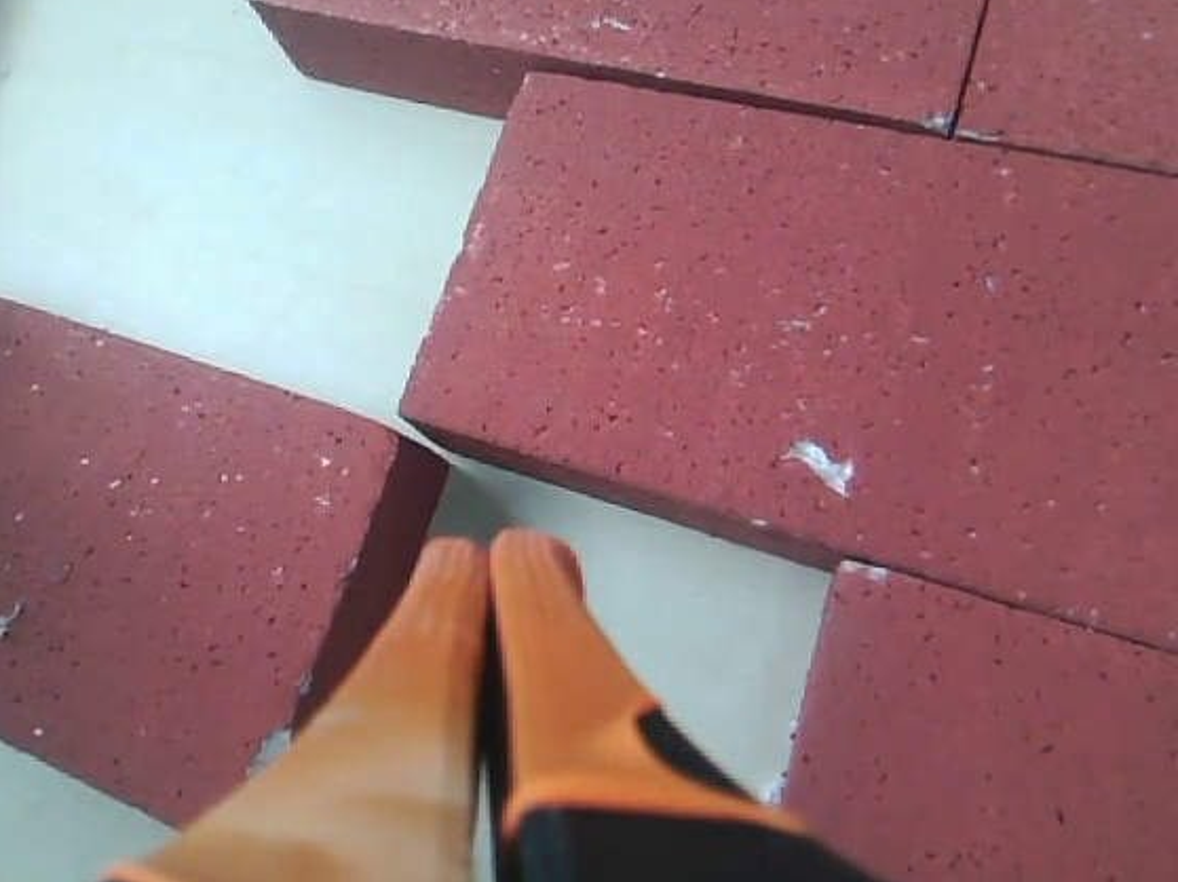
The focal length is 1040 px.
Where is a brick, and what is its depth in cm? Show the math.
Location: (106, 545)
Edge pixels: (10, 741), (142, 347)
Span in the image = sqrt((142 - 10)**2 + (741 - 347)**2) = 416 px
Physical span ~ 11.7 cm
Depth = focal length * physical span / span in the image = 1040 * 11.7 / 416 = 29.2 cm
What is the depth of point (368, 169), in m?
0.386
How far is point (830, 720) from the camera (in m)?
0.248
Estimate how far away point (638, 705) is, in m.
0.082
